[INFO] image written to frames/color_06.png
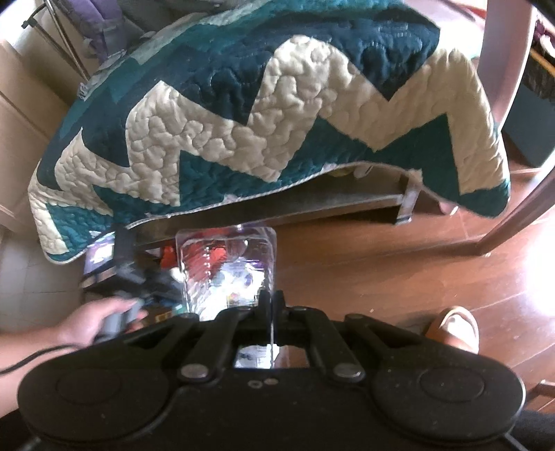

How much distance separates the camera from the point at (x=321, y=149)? approx. 11.0 inches
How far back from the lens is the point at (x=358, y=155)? approx. 12.1 inches
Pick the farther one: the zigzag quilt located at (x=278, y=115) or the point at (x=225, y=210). the point at (x=225, y=210)
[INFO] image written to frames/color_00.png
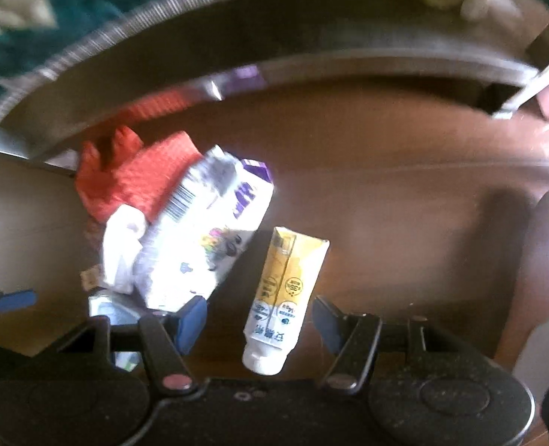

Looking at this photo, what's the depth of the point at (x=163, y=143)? approx. 9.7 inches
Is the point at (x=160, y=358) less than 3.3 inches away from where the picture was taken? yes
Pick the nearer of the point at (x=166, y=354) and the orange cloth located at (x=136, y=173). the point at (x=166, y=354)
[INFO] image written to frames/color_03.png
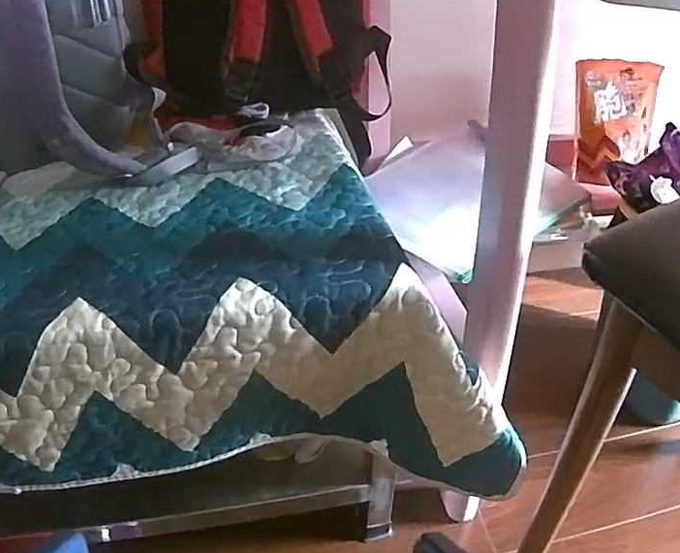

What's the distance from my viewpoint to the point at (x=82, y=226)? approx. 28.9 inches
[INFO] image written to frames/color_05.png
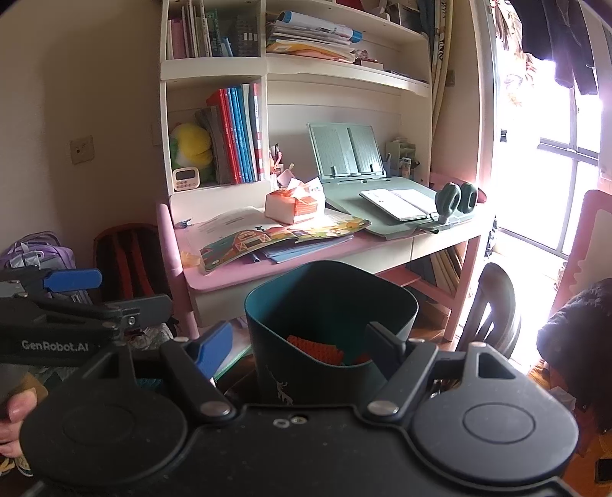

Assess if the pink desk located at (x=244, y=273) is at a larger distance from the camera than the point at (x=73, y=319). yes
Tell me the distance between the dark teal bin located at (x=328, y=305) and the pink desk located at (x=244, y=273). approx. 7.1 inches
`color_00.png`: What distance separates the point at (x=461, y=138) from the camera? approx. 9.5 inches
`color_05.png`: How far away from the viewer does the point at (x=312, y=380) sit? approx. 13.2 inches
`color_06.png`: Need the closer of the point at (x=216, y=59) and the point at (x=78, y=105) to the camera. the point at (x=216, y=59)
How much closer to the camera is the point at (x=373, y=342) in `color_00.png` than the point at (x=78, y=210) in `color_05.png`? 26.6 inches
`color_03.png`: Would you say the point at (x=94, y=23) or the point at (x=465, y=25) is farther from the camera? the point at (x=465, y=25)
